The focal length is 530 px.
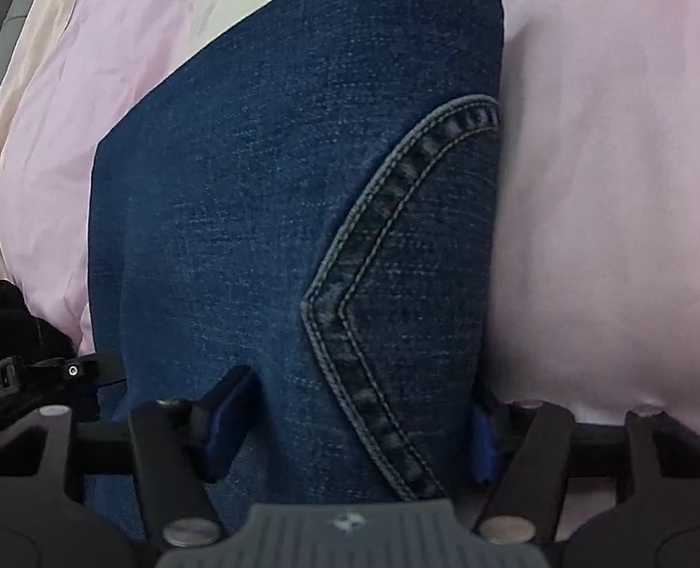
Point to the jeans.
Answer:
(286, 213)

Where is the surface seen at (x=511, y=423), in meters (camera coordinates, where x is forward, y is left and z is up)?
(0.095, -0.030, -0.027)

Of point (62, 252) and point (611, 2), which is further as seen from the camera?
point (62, 252)

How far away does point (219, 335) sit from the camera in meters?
0.142

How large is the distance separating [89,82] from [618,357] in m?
0.549

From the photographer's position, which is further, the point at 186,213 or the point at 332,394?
the point at 186,213

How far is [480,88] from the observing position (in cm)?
11.4

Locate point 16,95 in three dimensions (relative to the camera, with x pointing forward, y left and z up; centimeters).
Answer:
(61.1, 46.8, 25.6)

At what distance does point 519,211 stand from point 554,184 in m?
0.011

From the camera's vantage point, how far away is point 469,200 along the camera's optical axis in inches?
4.49

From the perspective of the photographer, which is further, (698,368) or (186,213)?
(186,213)

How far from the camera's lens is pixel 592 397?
0.114m

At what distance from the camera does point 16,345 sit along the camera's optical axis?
448 mm

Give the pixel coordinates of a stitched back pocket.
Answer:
(415, 285)

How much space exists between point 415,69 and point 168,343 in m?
0.115

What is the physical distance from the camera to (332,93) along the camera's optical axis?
0.123 m

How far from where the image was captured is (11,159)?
0.544 metres

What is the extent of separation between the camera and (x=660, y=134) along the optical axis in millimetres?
102

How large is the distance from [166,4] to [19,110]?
29.3 cm

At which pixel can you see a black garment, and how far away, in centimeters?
[0, 320], 47.3 centimeters
